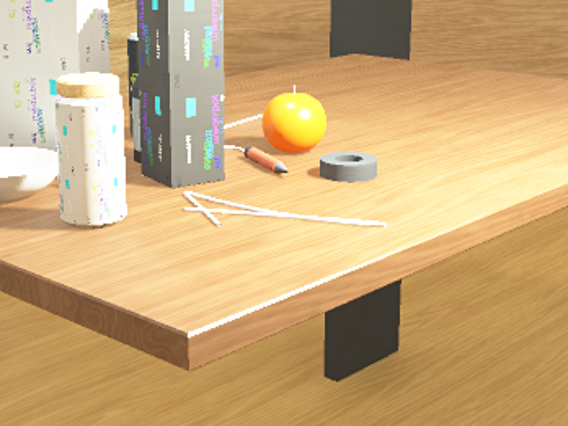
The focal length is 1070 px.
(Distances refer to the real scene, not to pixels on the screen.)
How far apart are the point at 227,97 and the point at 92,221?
2.257ft

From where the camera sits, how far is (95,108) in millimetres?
959

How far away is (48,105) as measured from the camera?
1.171 metres

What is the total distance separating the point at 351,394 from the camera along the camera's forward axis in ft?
8.719

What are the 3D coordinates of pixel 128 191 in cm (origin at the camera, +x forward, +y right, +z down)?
(112.2, -16.5, -2.3)

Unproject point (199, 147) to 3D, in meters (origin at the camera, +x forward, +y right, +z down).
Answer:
(1.141, -0.091, -0.070)

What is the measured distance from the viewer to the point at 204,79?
1124 millimetres

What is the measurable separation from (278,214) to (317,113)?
0.262 m

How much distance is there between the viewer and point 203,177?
115.3cm

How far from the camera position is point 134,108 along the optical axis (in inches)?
48.28

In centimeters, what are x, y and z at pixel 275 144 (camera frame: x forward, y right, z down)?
(127.4, -1.1, -8.2)

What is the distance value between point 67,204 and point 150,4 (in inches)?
9.83

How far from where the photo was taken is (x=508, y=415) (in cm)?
256.5

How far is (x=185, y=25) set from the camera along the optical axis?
1.095 m

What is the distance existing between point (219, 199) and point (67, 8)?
26.8 centimetres

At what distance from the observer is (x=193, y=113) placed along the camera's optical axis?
1.126 meters
